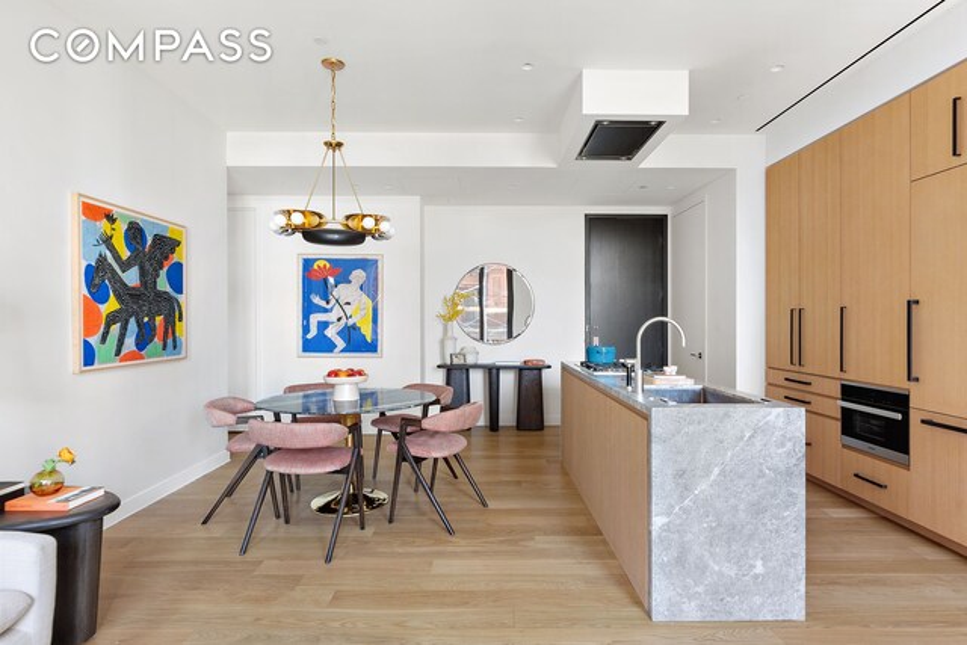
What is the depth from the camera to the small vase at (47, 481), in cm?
205.1
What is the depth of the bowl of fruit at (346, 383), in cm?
341.4
